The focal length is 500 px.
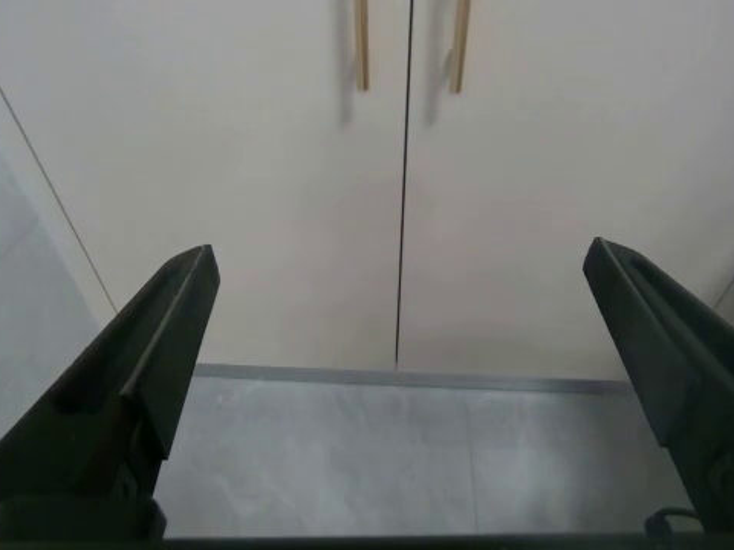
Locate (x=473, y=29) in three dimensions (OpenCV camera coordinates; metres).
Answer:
(0.089, -0.206, 0.423)

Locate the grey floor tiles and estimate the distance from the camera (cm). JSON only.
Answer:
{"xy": [386, 459], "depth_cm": 76.9}

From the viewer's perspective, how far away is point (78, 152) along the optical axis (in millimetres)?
528

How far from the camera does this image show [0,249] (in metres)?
0.539

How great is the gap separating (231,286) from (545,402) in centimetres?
54.3

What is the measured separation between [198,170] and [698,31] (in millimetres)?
479

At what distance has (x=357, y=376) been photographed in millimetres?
848

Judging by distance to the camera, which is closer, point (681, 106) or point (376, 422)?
point (681, 106)

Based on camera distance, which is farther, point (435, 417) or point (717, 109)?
point (435, 417)

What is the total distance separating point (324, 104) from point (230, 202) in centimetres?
16.3

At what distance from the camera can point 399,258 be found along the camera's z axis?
23.82 inches

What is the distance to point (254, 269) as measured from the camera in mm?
629

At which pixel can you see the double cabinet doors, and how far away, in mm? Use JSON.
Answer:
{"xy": [246, 168], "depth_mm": 529}

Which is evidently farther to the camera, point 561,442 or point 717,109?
point 561,442

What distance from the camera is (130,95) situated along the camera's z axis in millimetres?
482

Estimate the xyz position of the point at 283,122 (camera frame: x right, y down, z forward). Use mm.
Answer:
(-83, -148, 491)

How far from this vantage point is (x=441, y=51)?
437 mm

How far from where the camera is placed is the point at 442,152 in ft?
1.650

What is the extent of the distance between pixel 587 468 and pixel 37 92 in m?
0.853
